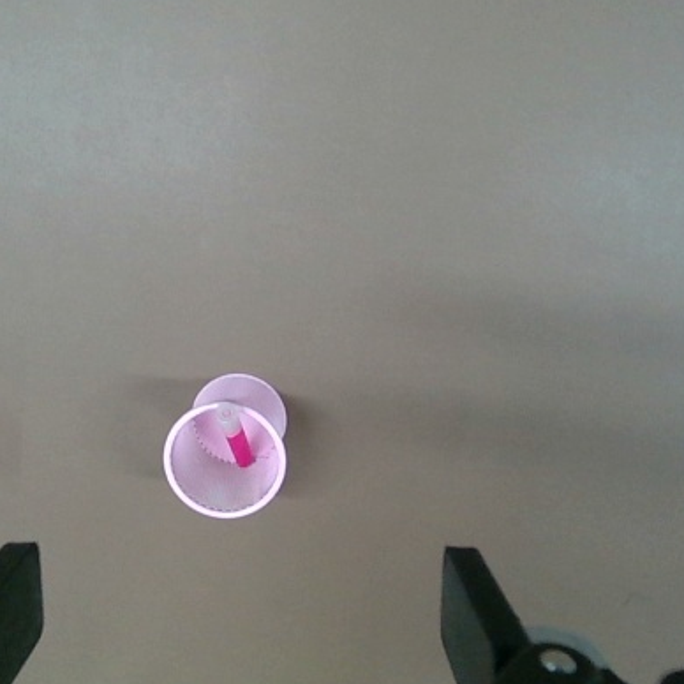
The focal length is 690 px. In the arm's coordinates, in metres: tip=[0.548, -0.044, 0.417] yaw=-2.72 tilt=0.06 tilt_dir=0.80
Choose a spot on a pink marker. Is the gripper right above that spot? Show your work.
Pink marker: pixel (228, 415)
Spot straight below the gripper: (302, 348)
Gap right in the picture ≈ -0.049 m
Gap up in the picture ≈ -0.032 m
Picture right, in the arm's axes = (cos(yaw), sin(yaw)) = (cos(-2.72), sin(-2.72)) = (-0.912, -0.409)
Picture up, in the arm's axes = (-sin(yaw), cos(yaw)) = (0.409, -0.912)
Move = gap right × picture right + gap up × picture up = -0.049 × (-0.912, -0.409) + (-0.032) × (0.409, -0.912) = (0.032, 0.049) m
Goal = tip + move = (0.548, -0.044) + (0.032, 0.049) = (0.580, 0.005) m
Length of the move = √(0.032² + 0.049²) = 0.059 m
Lined up (within 0.02 m)? 0.059 ≥ 0.02, so no
